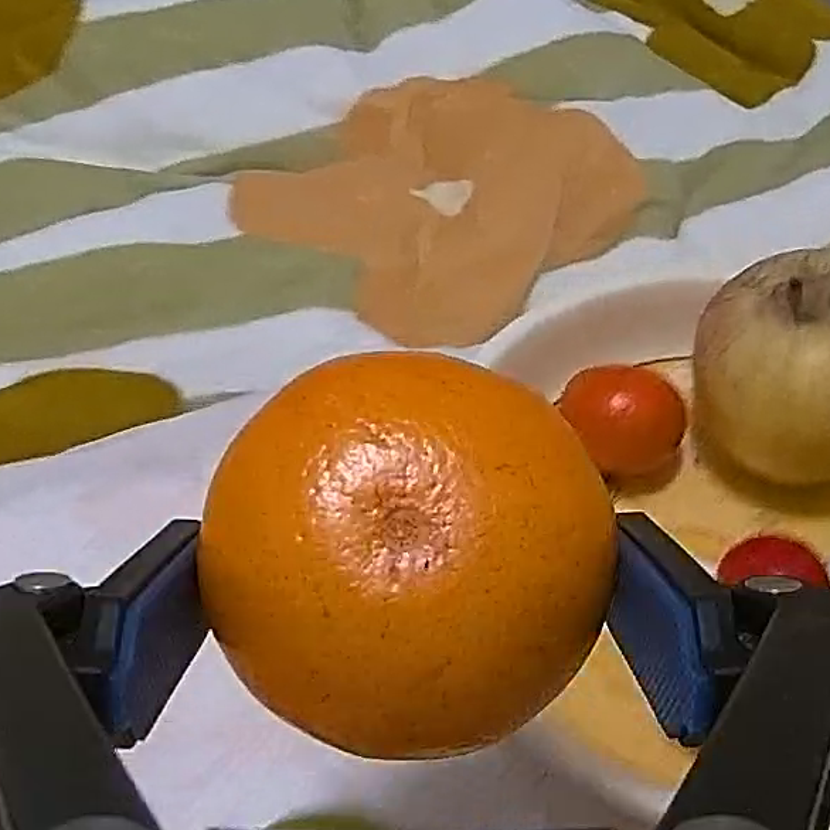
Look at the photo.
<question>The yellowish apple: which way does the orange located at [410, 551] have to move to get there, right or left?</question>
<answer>right</answer>
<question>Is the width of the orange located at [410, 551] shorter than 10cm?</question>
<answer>yes</answer>
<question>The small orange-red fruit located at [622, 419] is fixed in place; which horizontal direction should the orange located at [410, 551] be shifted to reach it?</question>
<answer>right</answer>
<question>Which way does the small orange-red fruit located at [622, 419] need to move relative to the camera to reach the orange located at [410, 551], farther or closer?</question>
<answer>closer</answer>
